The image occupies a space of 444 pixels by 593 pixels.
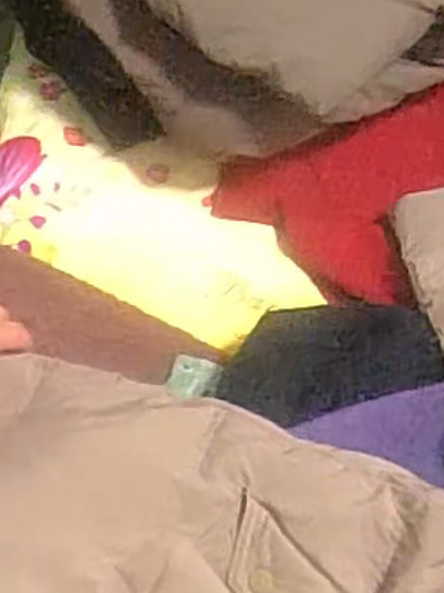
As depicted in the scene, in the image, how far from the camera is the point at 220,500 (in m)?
0.62

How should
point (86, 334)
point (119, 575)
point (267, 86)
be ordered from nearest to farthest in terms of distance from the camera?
point (119, 575) → point (267, 86) → point (86, 334)

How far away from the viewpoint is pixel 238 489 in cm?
61.7

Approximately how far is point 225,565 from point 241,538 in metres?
0.02

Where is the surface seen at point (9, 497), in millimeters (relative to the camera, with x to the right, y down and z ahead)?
(-149, 138, 616)

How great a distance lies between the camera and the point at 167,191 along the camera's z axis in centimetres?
86.0

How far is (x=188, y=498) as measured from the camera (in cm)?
61.7

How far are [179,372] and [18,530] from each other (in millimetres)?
219

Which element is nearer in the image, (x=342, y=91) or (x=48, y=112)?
(x=342, y=91)

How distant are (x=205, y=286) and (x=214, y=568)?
288 millimetres

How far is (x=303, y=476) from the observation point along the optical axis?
62.3cm

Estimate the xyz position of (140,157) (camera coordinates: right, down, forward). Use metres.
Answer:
(-0.083, -0.142, 0.864)

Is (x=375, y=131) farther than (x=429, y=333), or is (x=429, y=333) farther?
(x=375, y=131)

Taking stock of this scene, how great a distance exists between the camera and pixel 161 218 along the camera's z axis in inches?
33.21

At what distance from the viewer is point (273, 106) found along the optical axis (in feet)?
2.37

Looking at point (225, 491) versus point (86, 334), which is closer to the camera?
point (225, 491)

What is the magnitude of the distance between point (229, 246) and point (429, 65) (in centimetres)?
27.8

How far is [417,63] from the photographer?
33.84 inches

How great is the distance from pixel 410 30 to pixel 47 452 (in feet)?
1.55

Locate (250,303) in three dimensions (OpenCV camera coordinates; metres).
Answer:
(0.026, 0.004, 0.823)

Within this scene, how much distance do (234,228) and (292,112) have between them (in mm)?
166

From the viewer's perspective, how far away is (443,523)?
607 mm

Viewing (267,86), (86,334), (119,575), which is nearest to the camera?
(119,575)
